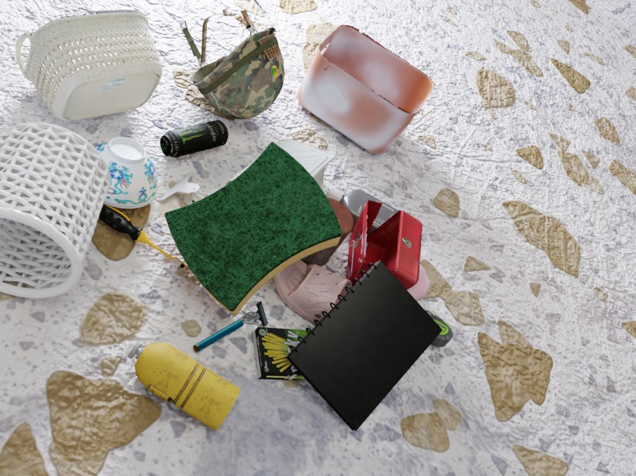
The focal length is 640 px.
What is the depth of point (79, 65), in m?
1.119
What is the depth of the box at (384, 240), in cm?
118.8
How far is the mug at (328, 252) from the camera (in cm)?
119.5
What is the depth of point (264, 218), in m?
1.029
